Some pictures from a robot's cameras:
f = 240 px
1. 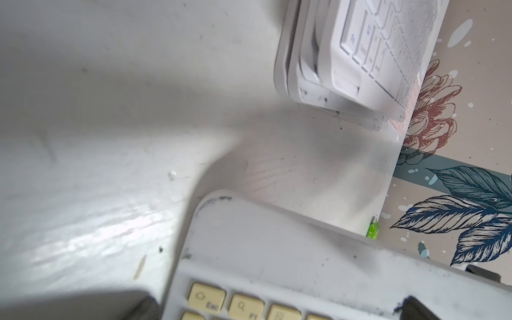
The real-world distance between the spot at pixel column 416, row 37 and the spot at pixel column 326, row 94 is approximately 14.1 centimeters.
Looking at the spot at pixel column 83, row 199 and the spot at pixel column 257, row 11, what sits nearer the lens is the spot at pixel column 83, row 199.
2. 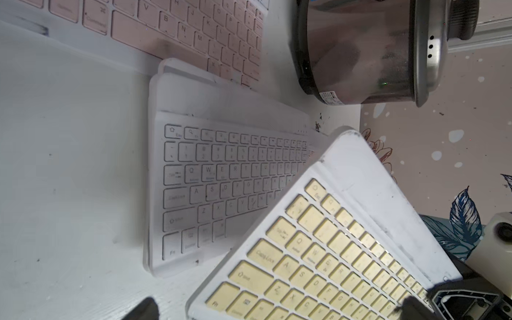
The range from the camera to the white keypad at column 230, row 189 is 25.4 centimeters.
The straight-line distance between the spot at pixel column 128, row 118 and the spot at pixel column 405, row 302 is 20.8 centimeters.
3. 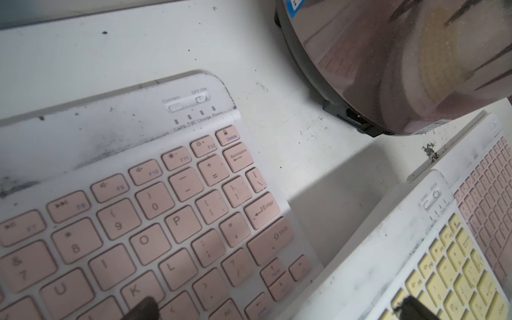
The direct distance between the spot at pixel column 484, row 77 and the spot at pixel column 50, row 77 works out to 22.2 centimeters.
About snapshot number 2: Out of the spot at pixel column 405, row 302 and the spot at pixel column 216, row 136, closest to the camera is the spot at pixel column 405, row 302.
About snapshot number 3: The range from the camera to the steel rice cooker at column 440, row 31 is 11.4 centimeters.
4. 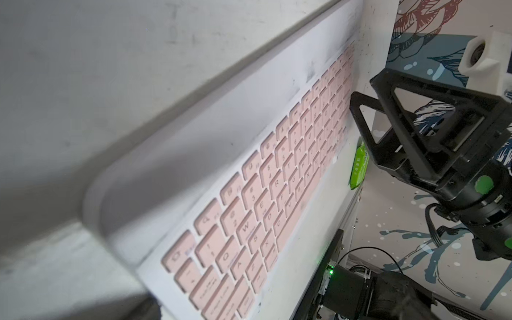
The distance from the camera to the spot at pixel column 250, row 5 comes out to 10.1 centimeters.
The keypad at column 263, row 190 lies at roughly 14.6 centimeters from the camera.
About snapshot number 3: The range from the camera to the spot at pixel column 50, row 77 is 12.8 centimeters.
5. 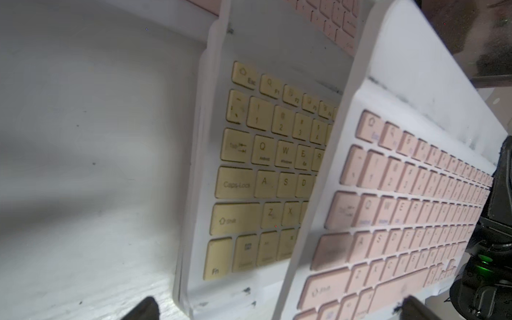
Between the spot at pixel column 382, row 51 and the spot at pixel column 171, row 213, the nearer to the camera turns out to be the spot at pixel column 382, row 51.
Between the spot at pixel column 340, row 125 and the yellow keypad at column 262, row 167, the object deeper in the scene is the yellow keypad at column 262, row 167.
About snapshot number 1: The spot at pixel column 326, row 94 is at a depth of 13.1 centimeters.
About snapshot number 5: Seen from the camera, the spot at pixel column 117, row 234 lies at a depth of 12.7 centimeters.
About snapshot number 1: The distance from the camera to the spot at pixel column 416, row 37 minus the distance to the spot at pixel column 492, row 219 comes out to -33.0 centimeters.
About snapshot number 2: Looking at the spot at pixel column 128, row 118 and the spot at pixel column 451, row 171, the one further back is the spot at pixel column 451, row 171.
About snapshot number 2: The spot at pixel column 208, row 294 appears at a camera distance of 13.3 centimeters.
